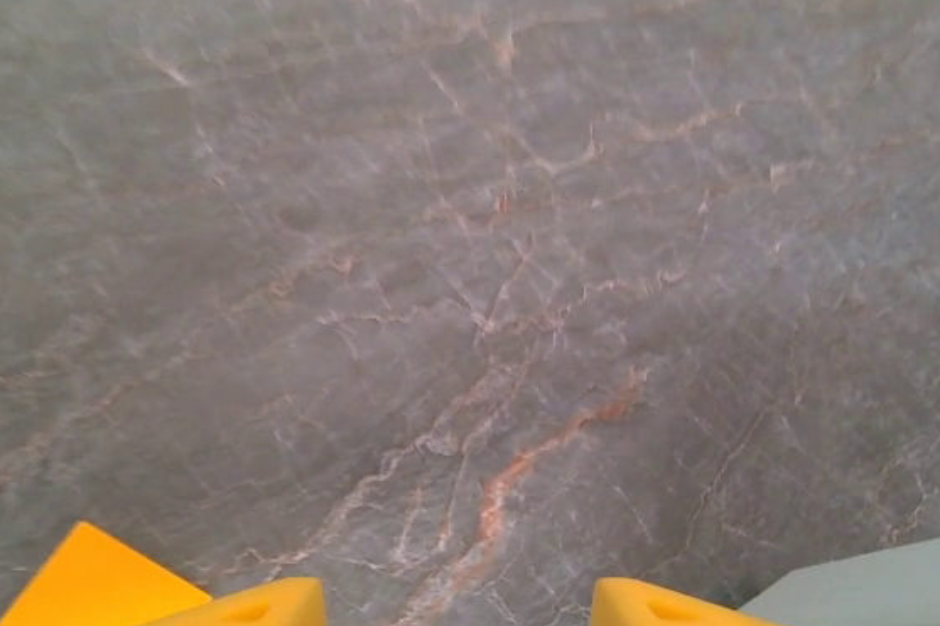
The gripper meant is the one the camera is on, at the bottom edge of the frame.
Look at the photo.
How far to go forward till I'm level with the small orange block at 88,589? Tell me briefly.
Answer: About 0.049 m, forward only.
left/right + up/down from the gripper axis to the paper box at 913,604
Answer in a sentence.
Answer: It's 0.103 m right and 0.041 m down.
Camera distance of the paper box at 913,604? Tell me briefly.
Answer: 0.148 m.
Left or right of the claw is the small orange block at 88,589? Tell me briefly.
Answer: Left.
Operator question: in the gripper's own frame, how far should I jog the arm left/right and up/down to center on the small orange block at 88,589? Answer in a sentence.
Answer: Move 0.089 m left and 0.046 m down.
